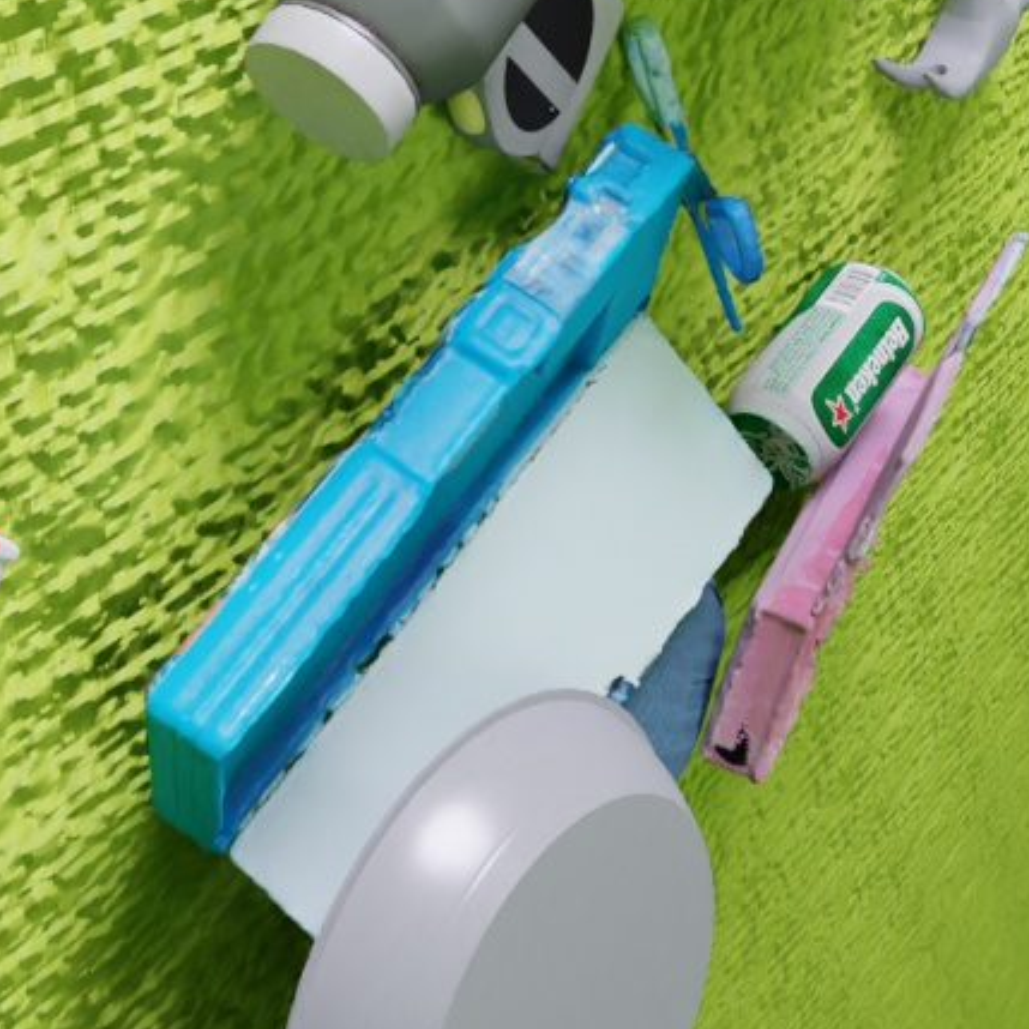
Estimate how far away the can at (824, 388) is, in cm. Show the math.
Edges: (900, 277), (764, 464)
Real size parallel to the image plane ≈ 9.7 cm
Size in the image = √((900 - 764)² + (464 - 277)²) = 231 px
Focal length ≈ 2200 px
Distance from the camera = focal length × real size / size in the image = 2200 × 9.7 / 231 = 92.4 cm
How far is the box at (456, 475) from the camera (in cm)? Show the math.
Edges: (743, 203), (205, 849)
Real size parallel to the image plane ≈ 26.4 cm
Size in the image = √((743 - 205)² + (849 - 203)²) = 841 px
Distance from the camera = focal length × real size / size in the image = 2200 × 26.4 / 841 = 69.1 cm
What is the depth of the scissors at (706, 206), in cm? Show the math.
Edges: (623, 23), (742, 326)
Real size parallel to the image plane ≈ 10.8 cm
Size in the image = √((742 - 623)² + (326 - 23)²) = 326 px
Distance from the camera = focal length × real size / size in the image = 2200 × 10.8 / 326 = 72.9 cm
